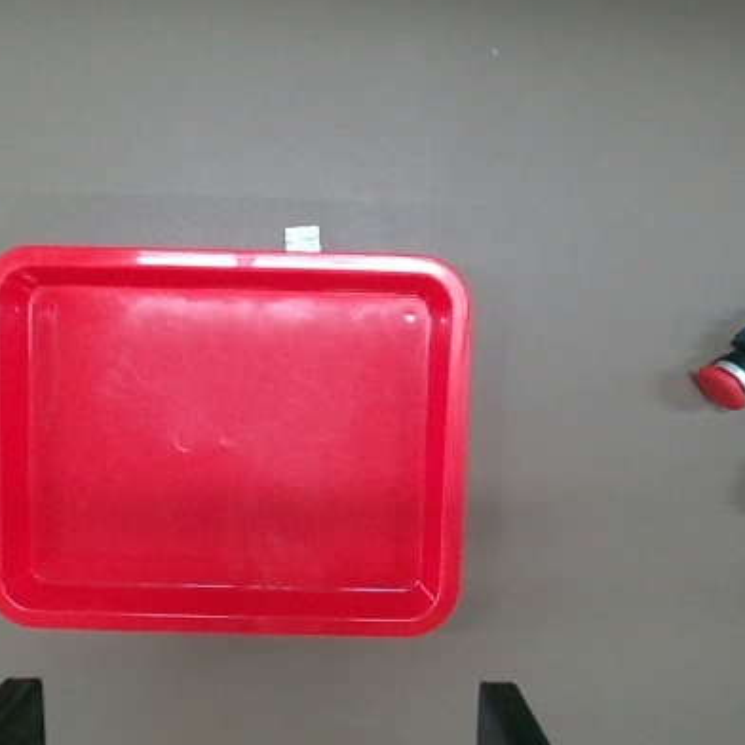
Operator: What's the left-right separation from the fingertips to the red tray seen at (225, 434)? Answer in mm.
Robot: left 51
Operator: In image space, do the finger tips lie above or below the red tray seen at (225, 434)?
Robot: below
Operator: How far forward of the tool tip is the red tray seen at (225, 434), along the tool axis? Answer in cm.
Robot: 36.8
